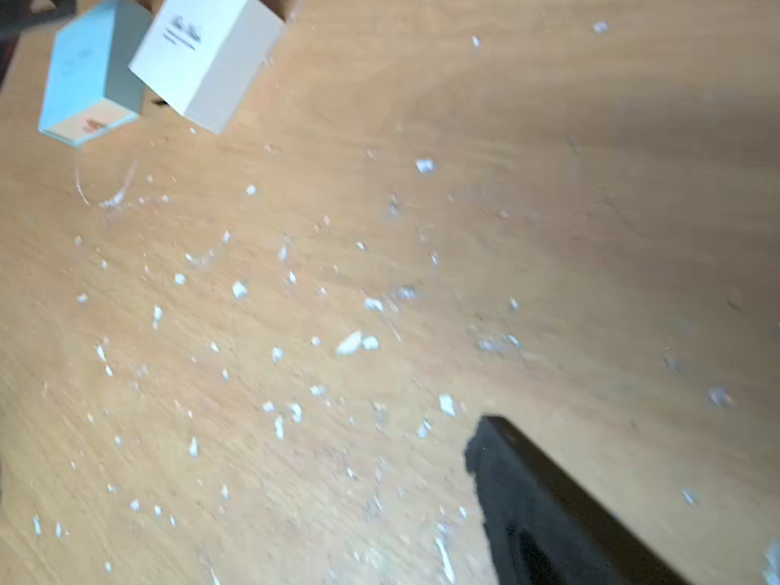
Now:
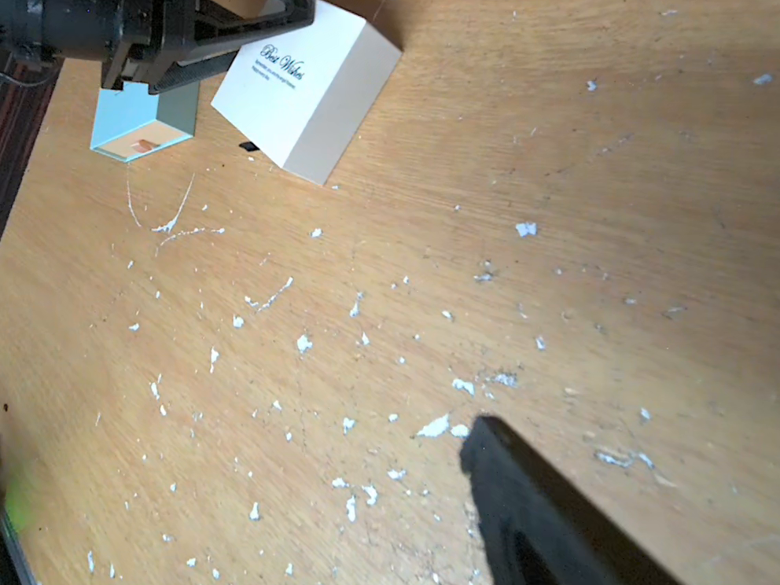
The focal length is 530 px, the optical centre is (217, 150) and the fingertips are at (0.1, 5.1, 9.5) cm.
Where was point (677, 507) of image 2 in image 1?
[538, 375]
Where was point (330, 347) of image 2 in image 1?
[262, 289]
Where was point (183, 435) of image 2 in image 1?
[128, 390]
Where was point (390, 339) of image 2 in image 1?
[313, 273]
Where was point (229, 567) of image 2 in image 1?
[170, 501]
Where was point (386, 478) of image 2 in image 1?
[309, 394]
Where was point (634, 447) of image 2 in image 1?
[505, 332]
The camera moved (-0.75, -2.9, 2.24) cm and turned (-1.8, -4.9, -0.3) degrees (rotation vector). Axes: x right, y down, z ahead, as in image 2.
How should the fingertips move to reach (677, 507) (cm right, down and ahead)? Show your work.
Same point in image 1: (538, 375)
Lens distortion: small
Corrected for the turn = (538, 375) rotated by (1.8, 4.9, 0.3) degrees = (597, 370)
Shift in y = 370 - 507 = -137 px
Pixels from centre = 370 - 150 = 220 px
Depth = (focal length · move down - pixels from centre · move ahead) / shift = (530 · (-2.9) - 220 · 2.24) / (-137) = (-1537 - 492.8) / (-137) = -2029.8 / (-137) = 14.8 cm
Right of the camera ≈ 12.9 cm
Down from the camera ≈ 9.4 cm
Offset = (right, down, depth) - fingertips = (12.9, 9.4, 14.8) - (0.1, 5.1, 9.5) = (12.8, 4.3, 5.3) cm
Between the fingers? no
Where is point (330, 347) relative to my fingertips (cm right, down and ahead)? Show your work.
Same point in image 1: (262, 289)
Lens distortion: small
Corrected for the turn = (262, 289) rotated by (1.8, 4.9, 0.3) degrees = (307, 273)
Shift in y = 273 - 347 = -74 px
Pixels from centre = 273 - 150 = 123 px
Depth = (focal length · move down - pixels from centre · move ahead) / shift = (530 · (-2.9) - 123 · 2.24) / (-74) = (-1537 - 275.52) / (-74) = -1812.52 / (-74) = 24.5 cm
Right of the camera ≈ 5.2 cm
Down from the camera ≈ 8.5 cm
Offset = (right, down, depth) - fingertips = (5.2, 8.5, 24.5) - (0.1, 5.1, 9.5) = (5.1, 3.4, 15.0) cm
Between the fingers? no
